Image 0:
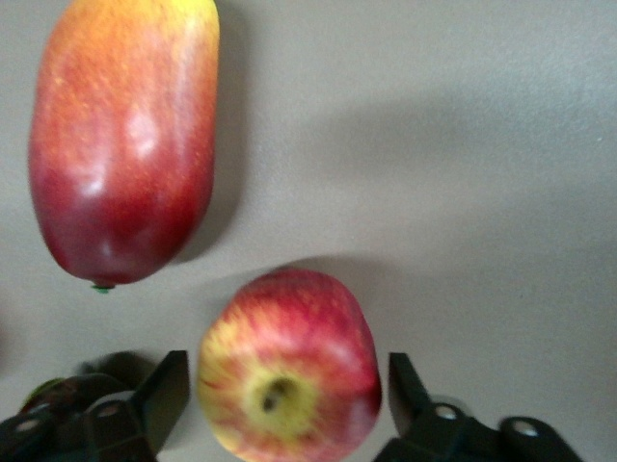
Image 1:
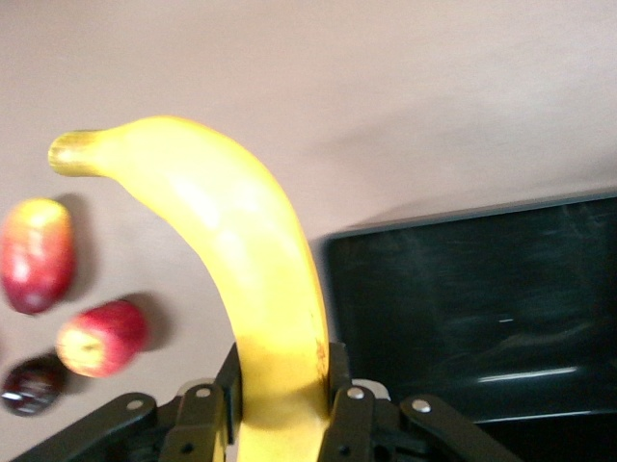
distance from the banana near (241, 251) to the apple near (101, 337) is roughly 30.2 cm
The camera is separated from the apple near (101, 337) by 34.8 cm.
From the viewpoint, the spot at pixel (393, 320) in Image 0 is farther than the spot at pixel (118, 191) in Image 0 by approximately 5.9 cm.
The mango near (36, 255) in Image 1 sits 35.6 cm from the camera.
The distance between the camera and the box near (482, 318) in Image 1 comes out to 36.4 cm.
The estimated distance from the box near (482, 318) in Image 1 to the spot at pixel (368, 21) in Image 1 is 30.1 cm.
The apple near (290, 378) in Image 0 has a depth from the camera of 12.3 cm.
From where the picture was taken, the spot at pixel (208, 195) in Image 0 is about 14.9 cm away.
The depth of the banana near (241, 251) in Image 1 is 12.0 cm.
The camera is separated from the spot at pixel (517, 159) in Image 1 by 34.1 cm.
